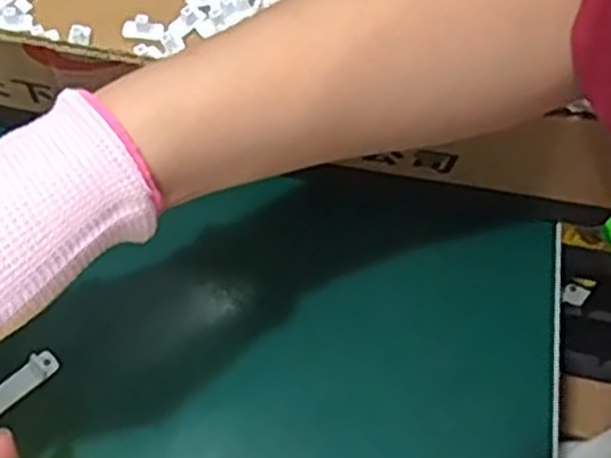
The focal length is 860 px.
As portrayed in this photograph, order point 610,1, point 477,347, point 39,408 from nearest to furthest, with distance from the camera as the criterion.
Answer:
point 610,1 < point 39,408 < point 477,347

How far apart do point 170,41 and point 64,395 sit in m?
0.180

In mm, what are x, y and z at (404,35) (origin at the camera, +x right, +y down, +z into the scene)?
(29, -57, 250)

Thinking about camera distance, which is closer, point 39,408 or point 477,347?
point 39,408

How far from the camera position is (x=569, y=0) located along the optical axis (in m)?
0.267

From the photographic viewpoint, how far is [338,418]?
34.1 centimetres

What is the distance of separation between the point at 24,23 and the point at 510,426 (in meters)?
0.292

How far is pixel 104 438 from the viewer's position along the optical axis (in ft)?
1.062

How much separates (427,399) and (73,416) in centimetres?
13.6

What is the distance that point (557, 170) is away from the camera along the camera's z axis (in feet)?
1.133

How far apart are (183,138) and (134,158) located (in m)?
0.016

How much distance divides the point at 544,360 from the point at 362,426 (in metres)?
0.079

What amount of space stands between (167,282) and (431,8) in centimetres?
16.6

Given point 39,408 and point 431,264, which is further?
point 431,264

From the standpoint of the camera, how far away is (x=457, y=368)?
357 millimetres

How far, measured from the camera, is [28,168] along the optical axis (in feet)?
0.702

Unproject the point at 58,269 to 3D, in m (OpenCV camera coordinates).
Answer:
(-0.064, 0.010, 0.219)

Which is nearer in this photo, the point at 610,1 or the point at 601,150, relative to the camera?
the point at 610,1

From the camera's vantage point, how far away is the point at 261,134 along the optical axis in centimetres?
24.0

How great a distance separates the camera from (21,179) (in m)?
0.212

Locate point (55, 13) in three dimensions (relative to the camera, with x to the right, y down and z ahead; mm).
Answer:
(-129, -111, 425)

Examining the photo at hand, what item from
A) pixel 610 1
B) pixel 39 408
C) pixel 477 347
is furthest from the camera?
pixel 477 347

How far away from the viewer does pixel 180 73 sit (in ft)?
0.764
